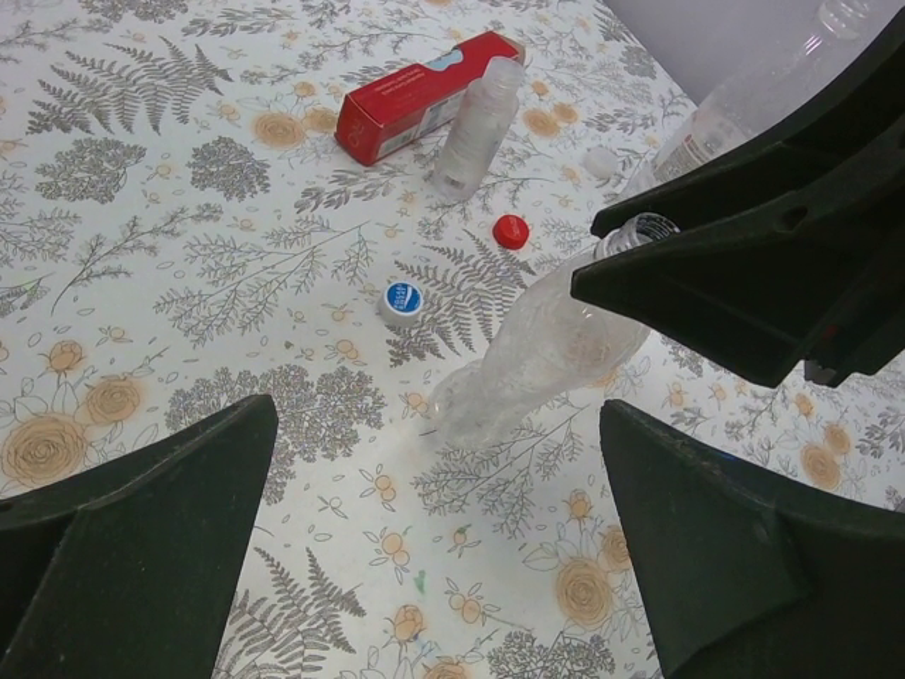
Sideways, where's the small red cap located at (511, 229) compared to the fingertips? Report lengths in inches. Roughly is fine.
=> right by 2 in
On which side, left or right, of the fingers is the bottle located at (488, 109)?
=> right
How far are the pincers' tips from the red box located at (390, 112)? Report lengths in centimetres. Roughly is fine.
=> 34 cm
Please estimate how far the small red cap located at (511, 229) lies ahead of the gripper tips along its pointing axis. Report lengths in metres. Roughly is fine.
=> 0.29 m
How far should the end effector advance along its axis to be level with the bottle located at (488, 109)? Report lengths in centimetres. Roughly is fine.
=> 30 cm
